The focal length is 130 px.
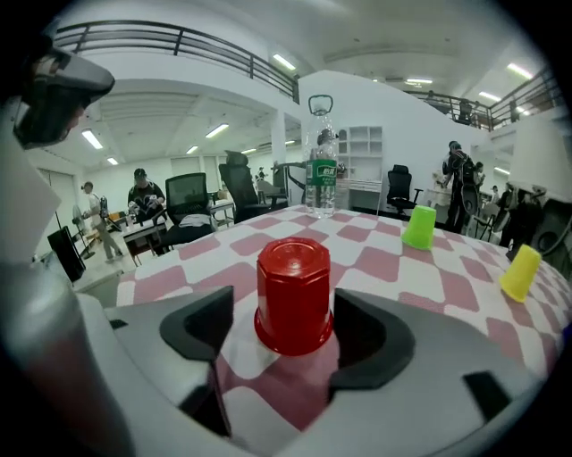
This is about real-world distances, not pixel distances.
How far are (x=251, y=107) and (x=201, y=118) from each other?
1361 millimetres

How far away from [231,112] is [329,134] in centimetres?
383.9

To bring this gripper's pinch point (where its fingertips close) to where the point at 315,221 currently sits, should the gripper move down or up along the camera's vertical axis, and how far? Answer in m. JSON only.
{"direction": "up", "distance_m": 0.060}

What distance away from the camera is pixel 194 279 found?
0.164m

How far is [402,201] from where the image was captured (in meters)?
2.072

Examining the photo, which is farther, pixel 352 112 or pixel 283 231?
pixel 352 112

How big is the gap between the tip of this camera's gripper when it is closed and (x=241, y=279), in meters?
0.081

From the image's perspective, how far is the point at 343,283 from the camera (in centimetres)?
15.4

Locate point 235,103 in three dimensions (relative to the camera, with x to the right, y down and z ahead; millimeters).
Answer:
(-994, -2560, 2196)

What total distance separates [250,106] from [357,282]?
3613 millimetres

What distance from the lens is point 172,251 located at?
0.770 feet

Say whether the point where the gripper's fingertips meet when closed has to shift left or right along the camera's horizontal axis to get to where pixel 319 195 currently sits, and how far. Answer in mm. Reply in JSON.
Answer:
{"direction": "right", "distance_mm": 108}

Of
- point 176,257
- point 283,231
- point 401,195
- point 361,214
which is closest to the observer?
point 176,257

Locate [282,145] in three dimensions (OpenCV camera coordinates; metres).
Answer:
(0.002, -1.769, 2.800)

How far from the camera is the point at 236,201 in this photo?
123.8 cm

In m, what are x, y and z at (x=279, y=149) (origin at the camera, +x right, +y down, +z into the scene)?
(-0.078, -1.670, 2.789)

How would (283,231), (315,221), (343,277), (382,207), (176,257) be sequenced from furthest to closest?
1. (382,207)
2. (315,221)
3. (283,231)
4. (176,257)
5. (343,277)

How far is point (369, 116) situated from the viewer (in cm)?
211.0

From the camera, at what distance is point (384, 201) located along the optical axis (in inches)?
98.64

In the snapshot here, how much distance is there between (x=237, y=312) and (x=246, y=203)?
4.383 ft

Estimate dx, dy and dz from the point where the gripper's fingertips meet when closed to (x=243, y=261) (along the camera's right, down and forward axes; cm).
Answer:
(-5.5, 0.7, 9.9)

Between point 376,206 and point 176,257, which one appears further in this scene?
point 376,206

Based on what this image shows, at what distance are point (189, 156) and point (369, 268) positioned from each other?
22.465ft

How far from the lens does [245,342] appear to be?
0.306ft

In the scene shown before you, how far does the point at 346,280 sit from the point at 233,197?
1.246 metres

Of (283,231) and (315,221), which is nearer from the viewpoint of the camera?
(283,231)

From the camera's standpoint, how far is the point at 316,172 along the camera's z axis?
1.111 ft
